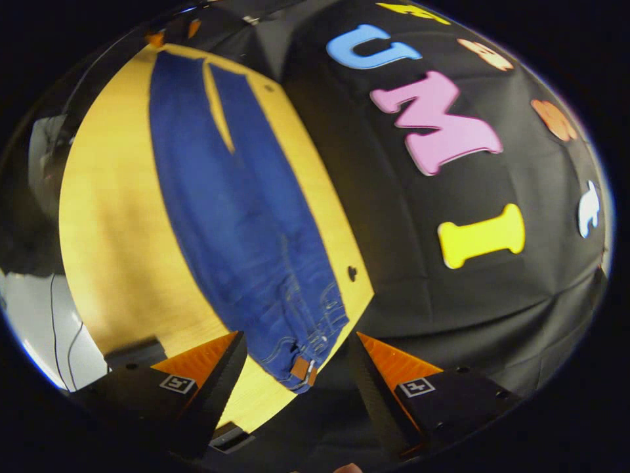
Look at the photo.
The image puts the spot at pixel (231, 243) at a depth of 0.309 m.
Looking at the spot at pixel (323, 217) and the spot at pixel (314, 358), the camera sits closer to the spot at pixel (314, 358).
The spot at pixel (231, 108) has a depth from the camera of 0.381 m.
The spot at pixel (370, 230) appears at a camera distance of 0.682 m.
From the viewpoint of this photo, the spot at pixel (419, 257) is 0.614 m away.
